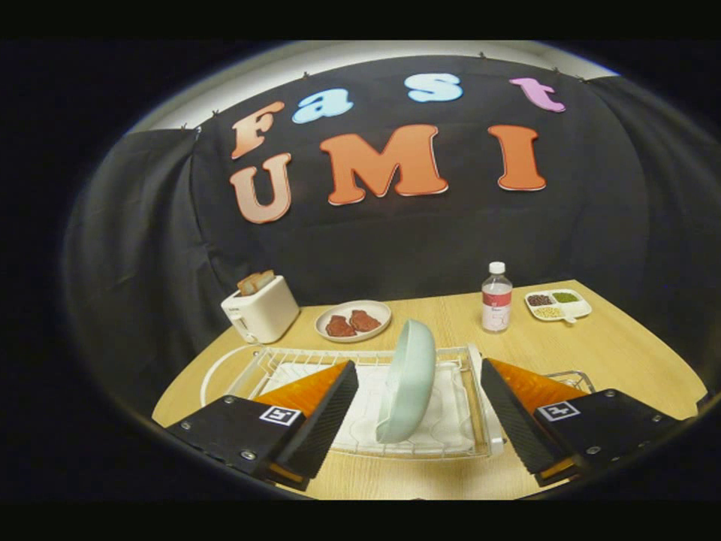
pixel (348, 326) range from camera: 0.582m
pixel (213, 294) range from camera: 0.909m
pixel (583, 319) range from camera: 0.368m
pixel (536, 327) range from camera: 0.411m
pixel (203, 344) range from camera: 0.844m
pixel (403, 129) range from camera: 0.582m
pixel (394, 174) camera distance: 0.637m
